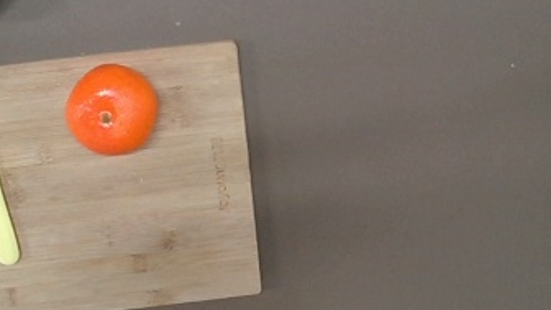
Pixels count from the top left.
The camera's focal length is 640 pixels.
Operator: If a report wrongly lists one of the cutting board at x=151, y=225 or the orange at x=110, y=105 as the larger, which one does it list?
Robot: the orange
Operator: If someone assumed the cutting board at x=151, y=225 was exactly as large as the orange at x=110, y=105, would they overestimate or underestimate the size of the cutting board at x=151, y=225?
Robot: underestimate
